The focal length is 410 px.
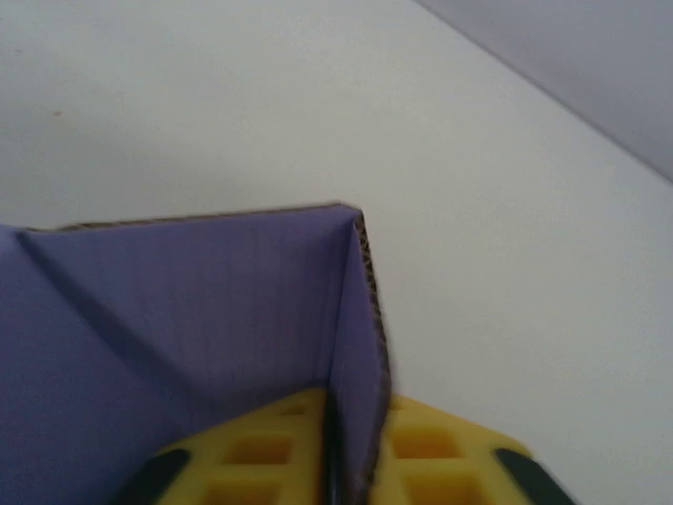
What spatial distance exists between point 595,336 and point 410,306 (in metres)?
0.184

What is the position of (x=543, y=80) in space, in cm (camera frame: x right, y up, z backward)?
(22.0, 18.5, -43.9)

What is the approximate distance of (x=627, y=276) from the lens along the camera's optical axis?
0.390m

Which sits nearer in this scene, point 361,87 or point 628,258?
point 361,87

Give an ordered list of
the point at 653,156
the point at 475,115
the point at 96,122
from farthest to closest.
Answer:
the point at 653,156
the point at 475,115
the point at 96,122

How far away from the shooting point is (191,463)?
6.1 centimetres

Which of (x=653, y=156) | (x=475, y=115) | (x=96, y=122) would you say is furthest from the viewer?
(x=653, y=156)

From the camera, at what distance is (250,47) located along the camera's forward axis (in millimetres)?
300

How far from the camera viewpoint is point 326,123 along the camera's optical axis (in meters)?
0.304

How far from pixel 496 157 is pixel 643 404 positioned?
24.3 centimetres

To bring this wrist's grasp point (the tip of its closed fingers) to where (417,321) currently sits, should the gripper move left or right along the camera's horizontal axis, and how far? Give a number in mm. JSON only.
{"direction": "right", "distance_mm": 53}

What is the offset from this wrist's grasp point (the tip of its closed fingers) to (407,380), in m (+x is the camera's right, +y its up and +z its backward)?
(0.043, -0.046, -0.168)

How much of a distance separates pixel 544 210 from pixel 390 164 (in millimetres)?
161

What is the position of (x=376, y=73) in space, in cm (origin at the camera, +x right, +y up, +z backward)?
(3.2, 15.0, -34.5)

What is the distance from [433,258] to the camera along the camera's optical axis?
11.91 inches

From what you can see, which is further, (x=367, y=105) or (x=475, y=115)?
(x=475, y=115)

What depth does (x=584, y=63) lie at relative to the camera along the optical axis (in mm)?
413

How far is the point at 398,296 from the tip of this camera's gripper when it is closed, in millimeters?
190

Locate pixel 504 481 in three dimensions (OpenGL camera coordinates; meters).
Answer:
(0.023, -0.031, -0.056)

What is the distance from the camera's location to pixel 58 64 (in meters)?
0.239

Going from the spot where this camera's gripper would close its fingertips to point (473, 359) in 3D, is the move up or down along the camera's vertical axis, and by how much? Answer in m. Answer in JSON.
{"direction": "down", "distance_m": 0.040}

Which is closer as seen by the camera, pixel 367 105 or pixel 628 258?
pixel 367 105

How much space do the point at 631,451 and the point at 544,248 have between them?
17.1 cm

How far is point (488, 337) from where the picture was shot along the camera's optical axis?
0.298m

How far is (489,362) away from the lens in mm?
292

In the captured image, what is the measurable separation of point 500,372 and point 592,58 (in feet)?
1.088

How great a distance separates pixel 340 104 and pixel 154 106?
0.134 meters
